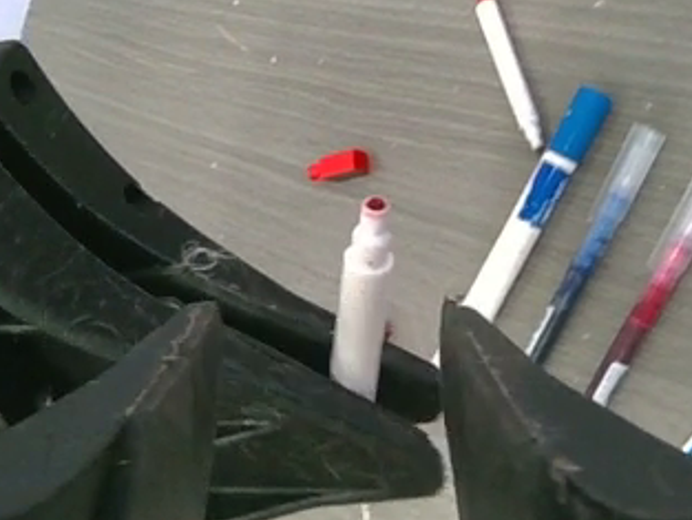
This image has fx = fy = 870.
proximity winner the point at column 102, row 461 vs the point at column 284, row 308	the point at column 102, row 461
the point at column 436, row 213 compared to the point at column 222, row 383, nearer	the point at column 222, row 383
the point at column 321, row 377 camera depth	176mm
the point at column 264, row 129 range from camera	498mm
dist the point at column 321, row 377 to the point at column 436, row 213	252mm
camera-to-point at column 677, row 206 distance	342mm
